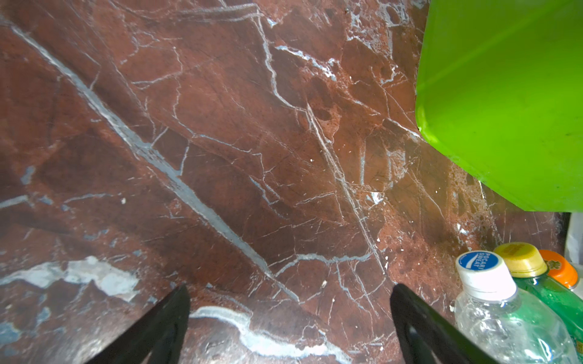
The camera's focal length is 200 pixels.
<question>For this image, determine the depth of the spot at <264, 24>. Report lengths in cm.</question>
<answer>approx. 16 cm</answer>
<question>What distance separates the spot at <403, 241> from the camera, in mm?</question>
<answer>approx. 178 mm</answer>
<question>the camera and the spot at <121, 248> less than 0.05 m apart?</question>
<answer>no</answer>
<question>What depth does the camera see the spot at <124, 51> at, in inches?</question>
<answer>approx. 5 in</answer>
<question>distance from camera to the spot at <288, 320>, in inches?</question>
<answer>approx. 5 in</answer>
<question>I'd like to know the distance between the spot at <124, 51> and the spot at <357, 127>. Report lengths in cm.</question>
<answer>approx. 17 cm</answer>
